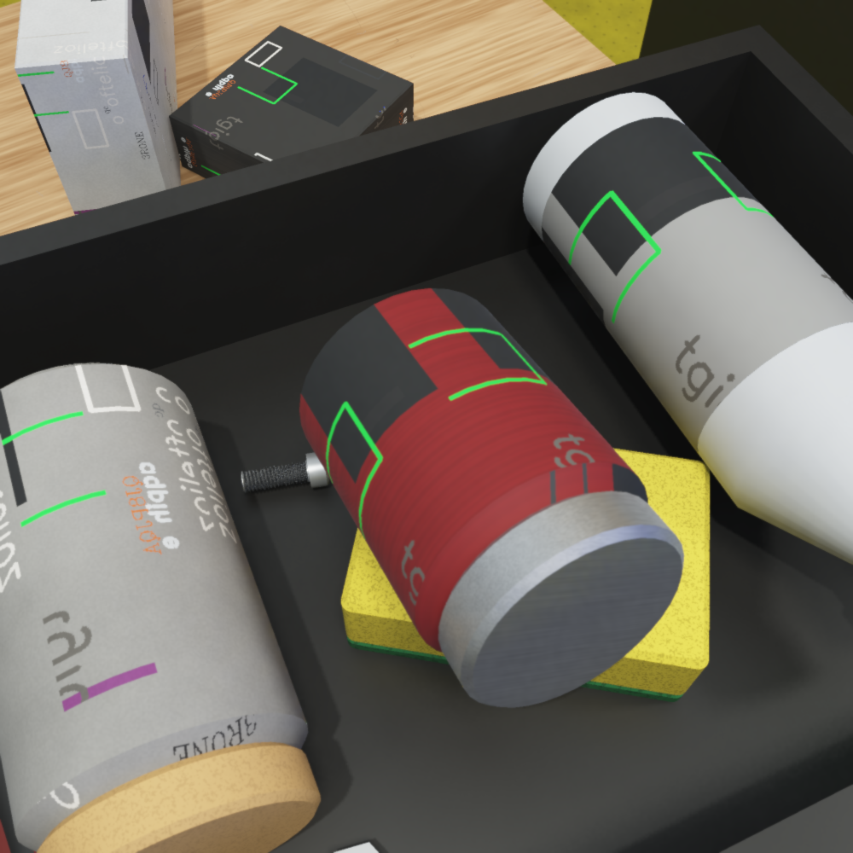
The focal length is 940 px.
**Distance, the jar at column 487, row 498 to the spot at column 225, row 56?
(1) 0.052 m
(2) 0.186 m
(3) 0.098 m
(4) 0.353 m**
(4) 0.353 m

**Distance, the bolt at column 287, row 475 to the box at column 286, row 105?
(1) 0.176 m
(2) 0.252 m**
(1) 0.176 m

**Distance, the spot at column 194, row 208 to the spot at column 635, row 455?
(1) 0.166 m
(2) 1.607 m
(3) 0.754 m
(4) 0.354 m**
(1) 0.166 m

**Distance, the spot at column 73, row 454 to the spot at column 15, row 303?
(1) 0.242 m
(2) 0.144 m
(3) 0.086 m**
(3) 0.086 m

**Distance, the spot at column 99, row 596 to the spot at column 6, row 45?
(1) 0.667 m
(2) 0.363 m**
(2) 0.363 m

**How far back from the lens is the spot at column 99, row 596?
(1) 0.502 m
(2) 0.230 m**
(2) 0.230 m

